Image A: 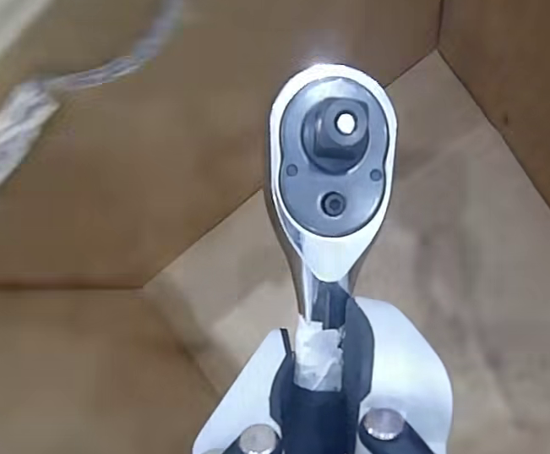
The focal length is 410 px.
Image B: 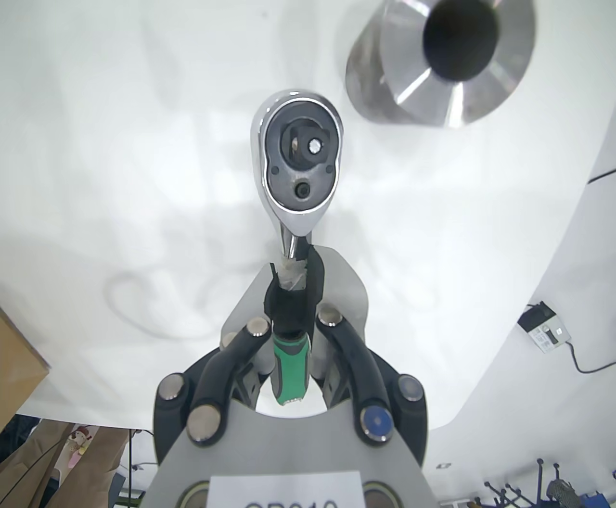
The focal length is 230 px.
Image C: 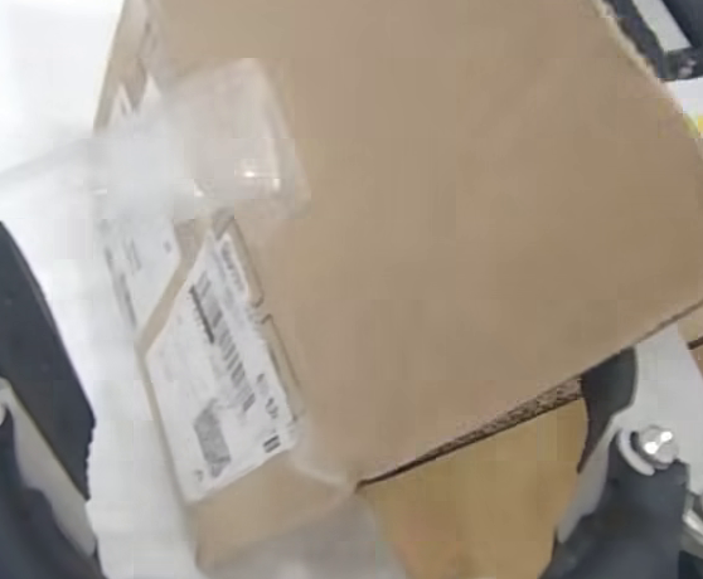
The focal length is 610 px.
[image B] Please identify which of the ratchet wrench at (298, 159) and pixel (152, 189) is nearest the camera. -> ratchet wrench at (298, 159)
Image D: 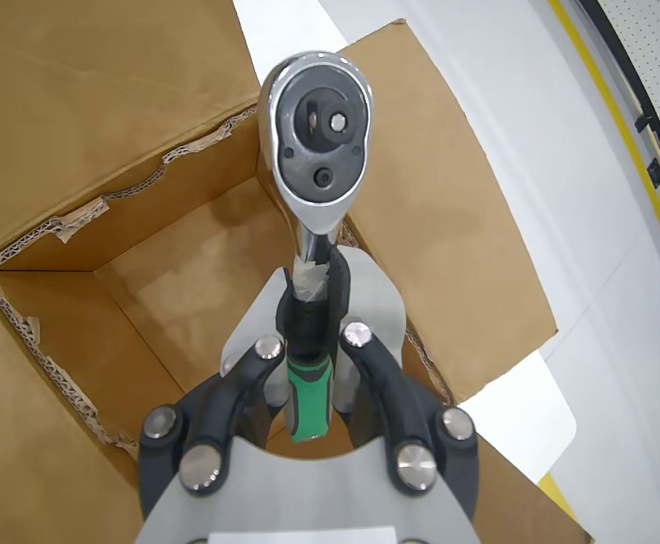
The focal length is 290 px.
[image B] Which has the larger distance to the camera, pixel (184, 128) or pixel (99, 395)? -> pixel (99, 395)
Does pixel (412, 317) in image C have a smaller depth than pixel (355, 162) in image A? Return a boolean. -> False
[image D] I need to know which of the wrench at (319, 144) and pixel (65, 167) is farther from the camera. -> pixel (65, 167)
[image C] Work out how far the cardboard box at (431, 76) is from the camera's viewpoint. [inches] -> 4.8
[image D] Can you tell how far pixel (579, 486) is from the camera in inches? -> 54.0
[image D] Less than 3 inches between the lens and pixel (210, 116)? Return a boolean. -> False
